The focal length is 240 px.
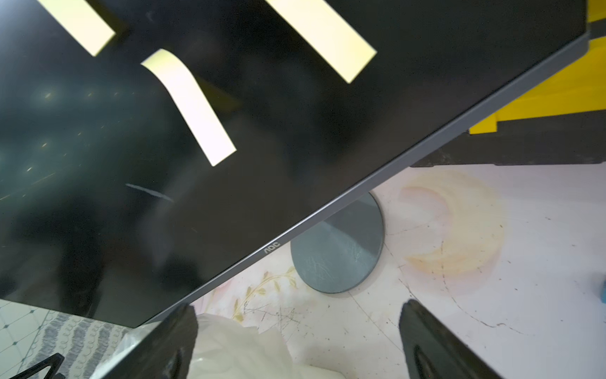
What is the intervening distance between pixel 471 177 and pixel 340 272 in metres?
0.25

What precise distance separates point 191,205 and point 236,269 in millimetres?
113

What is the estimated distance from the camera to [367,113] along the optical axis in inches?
7.27

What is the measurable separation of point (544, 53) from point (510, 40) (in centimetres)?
3.2

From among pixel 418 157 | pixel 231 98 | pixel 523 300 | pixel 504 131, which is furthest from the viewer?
pixel 523 300

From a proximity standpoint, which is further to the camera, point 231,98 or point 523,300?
point 523,300

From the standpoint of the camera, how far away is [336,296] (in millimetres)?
417

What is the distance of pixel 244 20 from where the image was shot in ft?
0.45

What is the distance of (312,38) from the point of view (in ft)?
0.42

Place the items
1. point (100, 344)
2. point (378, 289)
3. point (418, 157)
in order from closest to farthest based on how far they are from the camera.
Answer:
point (418, 157) → point (378, 289) → point (100, 344)

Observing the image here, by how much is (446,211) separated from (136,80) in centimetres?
39.9

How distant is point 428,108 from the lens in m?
0.19

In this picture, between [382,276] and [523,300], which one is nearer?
[523,300]

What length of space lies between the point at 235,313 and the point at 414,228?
1.375 feet

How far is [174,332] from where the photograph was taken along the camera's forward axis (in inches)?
3.07

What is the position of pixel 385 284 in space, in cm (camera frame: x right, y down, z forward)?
(12.8, 13.6, 37.6)

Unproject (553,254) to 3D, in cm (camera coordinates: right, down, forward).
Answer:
(28.5, 6.8, 28.1)

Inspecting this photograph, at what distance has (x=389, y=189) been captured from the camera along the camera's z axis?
434 millimetres

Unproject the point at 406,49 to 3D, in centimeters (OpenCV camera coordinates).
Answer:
(6.9, -8.7, 15.8)

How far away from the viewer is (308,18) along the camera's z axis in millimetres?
127

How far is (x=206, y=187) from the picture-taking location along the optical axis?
21.4 cm

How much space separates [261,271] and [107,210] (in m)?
0.37

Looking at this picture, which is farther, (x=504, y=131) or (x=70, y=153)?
(x=504, y=131)
